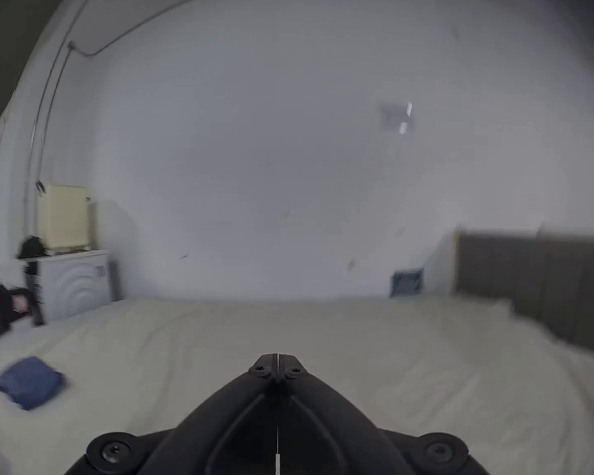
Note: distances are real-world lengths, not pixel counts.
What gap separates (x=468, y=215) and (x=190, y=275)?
1.672 m

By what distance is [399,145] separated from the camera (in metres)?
1.166

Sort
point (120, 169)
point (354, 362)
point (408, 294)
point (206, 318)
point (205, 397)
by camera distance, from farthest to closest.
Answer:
point (120, 169), point (408, 294), point (206, 318), point (354, 362), point (205, 397)

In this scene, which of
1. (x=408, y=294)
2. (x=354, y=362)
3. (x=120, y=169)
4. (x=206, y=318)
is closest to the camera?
(x=354, y=362)

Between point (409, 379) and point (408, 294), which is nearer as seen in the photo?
point (409, 379)

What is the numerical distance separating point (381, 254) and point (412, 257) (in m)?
0.181

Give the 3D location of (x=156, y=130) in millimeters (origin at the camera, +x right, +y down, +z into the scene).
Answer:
(-924, -743, 1291)

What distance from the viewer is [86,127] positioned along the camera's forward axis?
1.387 m

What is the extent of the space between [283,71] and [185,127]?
2.284 ft

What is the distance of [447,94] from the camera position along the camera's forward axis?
1.116 m

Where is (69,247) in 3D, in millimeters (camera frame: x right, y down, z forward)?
(-1531, 39, 1078)

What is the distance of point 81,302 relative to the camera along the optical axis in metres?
0.950

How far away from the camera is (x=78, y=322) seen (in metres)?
0.710

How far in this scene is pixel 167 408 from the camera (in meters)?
0.344

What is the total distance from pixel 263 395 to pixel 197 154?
143.6cm

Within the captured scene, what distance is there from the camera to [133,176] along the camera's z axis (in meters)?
1.321

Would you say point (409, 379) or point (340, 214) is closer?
point (409, 379)

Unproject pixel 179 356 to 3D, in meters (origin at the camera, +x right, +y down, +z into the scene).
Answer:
(-0.344, 0.350, 0.574)

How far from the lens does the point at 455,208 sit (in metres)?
1.143

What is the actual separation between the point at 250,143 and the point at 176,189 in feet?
1.737

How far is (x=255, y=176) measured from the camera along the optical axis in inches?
48.75

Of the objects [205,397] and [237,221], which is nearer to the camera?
[205,397]

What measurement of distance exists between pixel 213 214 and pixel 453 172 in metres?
1.400
